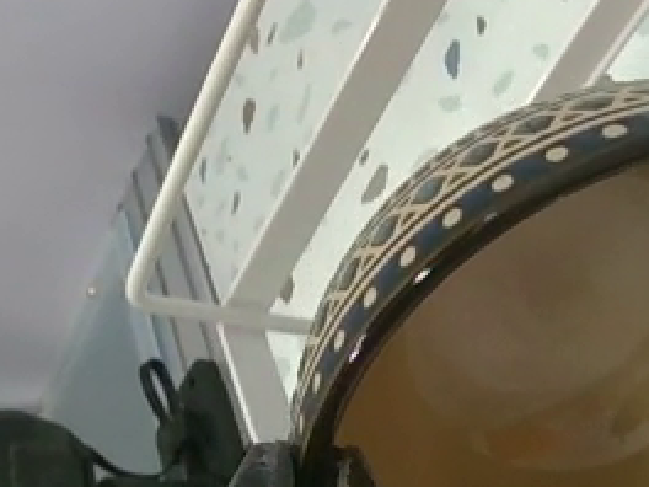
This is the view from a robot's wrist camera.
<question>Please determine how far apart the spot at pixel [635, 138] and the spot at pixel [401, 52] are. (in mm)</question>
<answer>118 millimeters</answer>
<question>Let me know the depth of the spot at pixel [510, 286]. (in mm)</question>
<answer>171 millimeters</answer>
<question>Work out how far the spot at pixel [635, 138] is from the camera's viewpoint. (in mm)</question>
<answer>120 millimeters</answer>
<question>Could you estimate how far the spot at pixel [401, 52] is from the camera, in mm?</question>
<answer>232 millimeters</answer>
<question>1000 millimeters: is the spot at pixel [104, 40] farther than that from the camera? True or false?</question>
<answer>false</answer>
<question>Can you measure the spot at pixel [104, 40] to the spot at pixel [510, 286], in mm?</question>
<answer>477 millimeters</answer>
